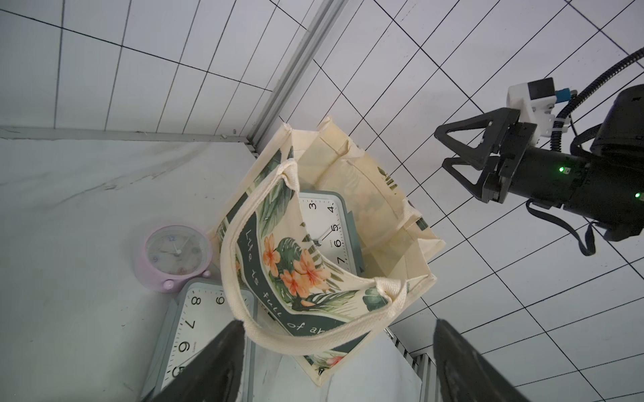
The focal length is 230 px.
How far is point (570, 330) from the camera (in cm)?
42.5
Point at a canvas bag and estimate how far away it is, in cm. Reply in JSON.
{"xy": [329, 309], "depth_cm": 21.8}
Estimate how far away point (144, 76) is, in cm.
37.0
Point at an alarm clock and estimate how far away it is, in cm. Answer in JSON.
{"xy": [175, 252], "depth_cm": 30.0}
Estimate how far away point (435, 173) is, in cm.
48.0
